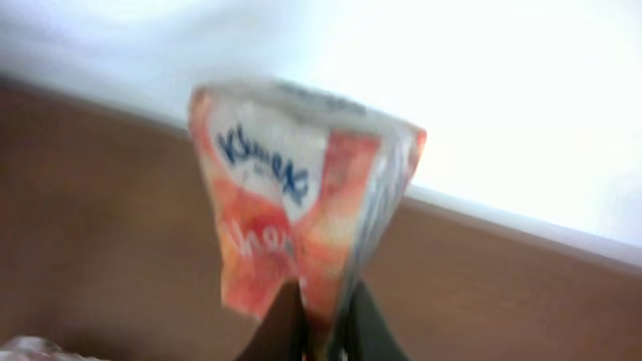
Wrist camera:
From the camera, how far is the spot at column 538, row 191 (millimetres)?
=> Roughly 351 mm.
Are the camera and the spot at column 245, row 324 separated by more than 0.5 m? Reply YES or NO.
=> NO.
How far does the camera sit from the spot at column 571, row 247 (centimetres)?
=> Roughly 42.4 cm.
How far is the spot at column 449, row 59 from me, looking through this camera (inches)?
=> Roughly 10.1 in.
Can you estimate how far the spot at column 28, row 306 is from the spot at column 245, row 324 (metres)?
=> Roughly 0.253 m.
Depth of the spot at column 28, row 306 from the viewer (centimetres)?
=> Roughly 37.6 cm.
